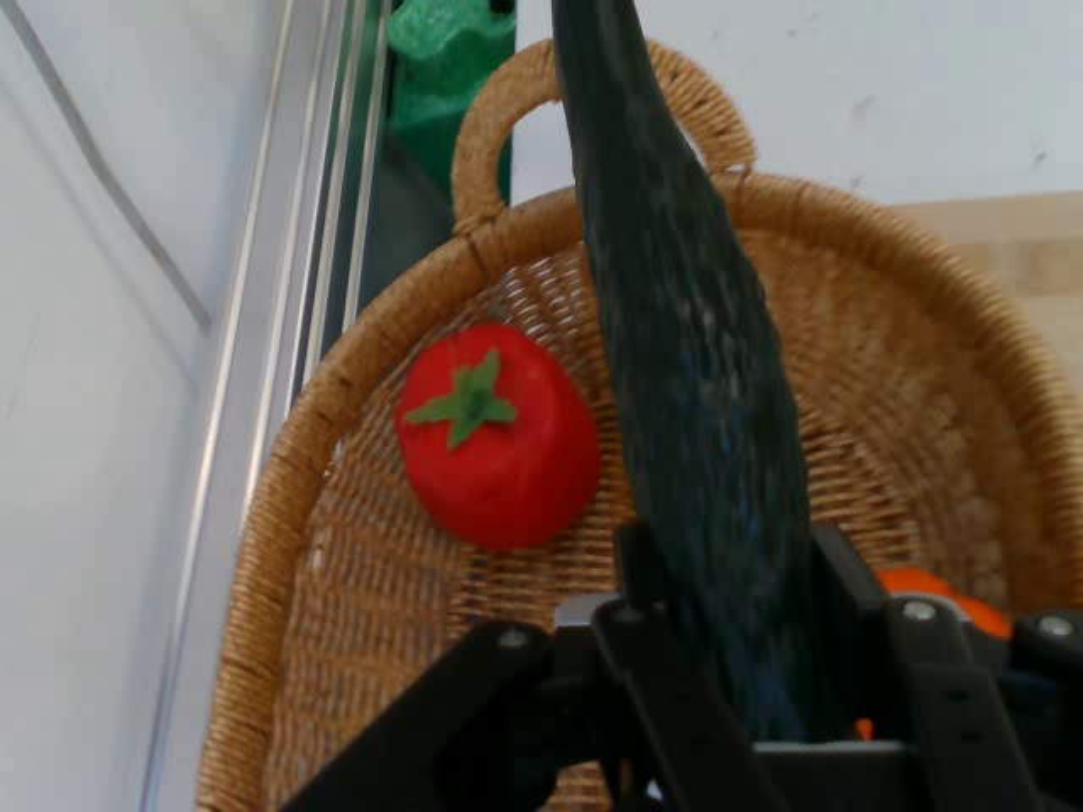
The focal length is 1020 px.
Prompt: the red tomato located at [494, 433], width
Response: 69 millimetres.

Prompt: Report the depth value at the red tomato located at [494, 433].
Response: 343 millimetres.

